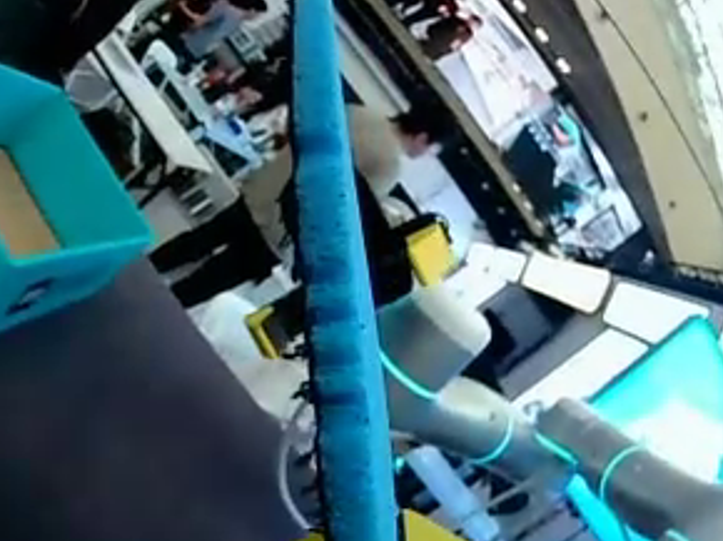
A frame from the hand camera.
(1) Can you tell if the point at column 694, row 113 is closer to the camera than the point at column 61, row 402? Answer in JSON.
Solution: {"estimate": false}
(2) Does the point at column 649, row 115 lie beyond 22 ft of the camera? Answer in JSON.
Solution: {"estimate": false}
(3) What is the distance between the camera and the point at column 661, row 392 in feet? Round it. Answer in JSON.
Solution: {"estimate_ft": 4}
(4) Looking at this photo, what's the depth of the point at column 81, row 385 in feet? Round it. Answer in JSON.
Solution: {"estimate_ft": 2}
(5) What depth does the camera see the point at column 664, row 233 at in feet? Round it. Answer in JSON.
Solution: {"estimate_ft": 20}
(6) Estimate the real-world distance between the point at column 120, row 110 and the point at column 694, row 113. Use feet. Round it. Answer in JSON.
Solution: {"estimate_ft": 17}
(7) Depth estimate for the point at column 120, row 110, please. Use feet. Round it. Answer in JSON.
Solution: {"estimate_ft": 8}
